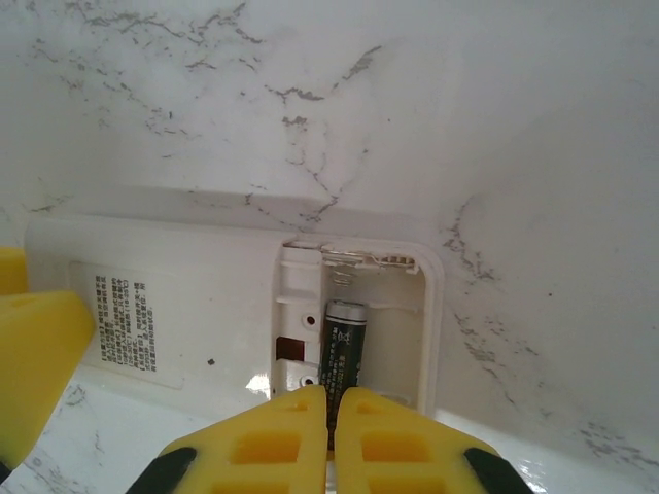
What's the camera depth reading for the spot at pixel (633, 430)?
8.4 centimetres
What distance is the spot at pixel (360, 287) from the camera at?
10.2 centimetres
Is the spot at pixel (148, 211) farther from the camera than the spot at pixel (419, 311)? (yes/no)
yes
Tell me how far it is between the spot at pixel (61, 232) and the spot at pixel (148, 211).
2.6 centimetres
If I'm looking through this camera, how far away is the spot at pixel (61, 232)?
12.1 centimetres
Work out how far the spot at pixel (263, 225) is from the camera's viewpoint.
11.2 centimetres
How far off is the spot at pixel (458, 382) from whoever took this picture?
9.7 centimetres
